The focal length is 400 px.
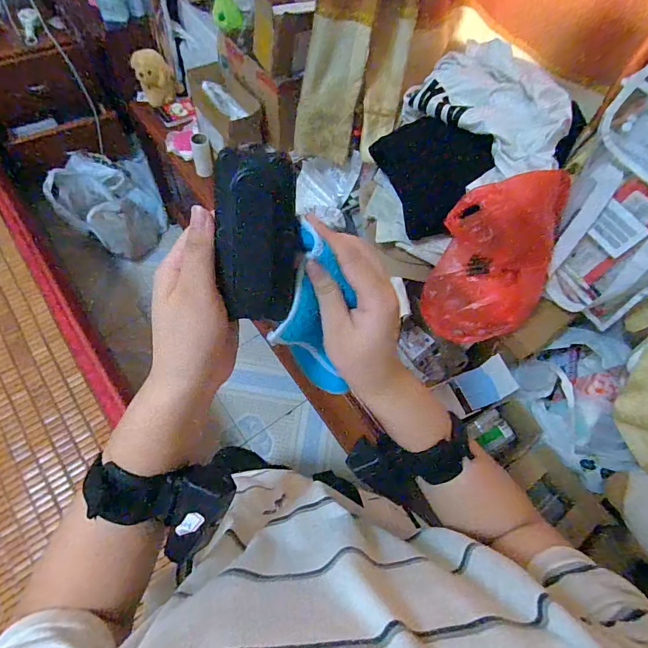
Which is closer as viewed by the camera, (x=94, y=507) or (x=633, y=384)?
(x=94, y=507)

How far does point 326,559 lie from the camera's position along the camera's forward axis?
28.2 centimetres

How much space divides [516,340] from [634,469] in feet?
0.837

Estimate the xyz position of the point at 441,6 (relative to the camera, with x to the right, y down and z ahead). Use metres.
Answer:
(0.199, -0.540, 0.682)

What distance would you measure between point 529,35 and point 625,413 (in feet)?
2.131

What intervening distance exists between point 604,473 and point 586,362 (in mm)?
214

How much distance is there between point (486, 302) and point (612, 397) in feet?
0.845

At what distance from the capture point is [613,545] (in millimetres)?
613

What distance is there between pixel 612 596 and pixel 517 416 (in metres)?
0.505

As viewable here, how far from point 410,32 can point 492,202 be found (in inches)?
13.44

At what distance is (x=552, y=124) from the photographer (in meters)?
0.582

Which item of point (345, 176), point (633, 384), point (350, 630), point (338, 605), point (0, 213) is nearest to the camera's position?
point (350, 630)

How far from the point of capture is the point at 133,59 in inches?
42.32

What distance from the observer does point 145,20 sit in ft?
3.508

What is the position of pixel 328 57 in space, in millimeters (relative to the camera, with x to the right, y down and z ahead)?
(7, -471, 708)

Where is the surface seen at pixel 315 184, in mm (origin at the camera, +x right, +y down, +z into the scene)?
(-21, -325, 934)

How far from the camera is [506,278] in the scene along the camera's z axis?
645 mm

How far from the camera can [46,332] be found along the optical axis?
2.953ft

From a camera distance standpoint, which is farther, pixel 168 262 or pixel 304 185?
pixel 304 185

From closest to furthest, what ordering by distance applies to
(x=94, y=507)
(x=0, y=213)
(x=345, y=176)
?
(x=94, y=507), (x=345, y=176), (x=0, y=213)

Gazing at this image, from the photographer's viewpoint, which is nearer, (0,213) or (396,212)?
(396,212)

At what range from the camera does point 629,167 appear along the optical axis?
0.579 meters

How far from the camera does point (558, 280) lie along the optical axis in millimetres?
705
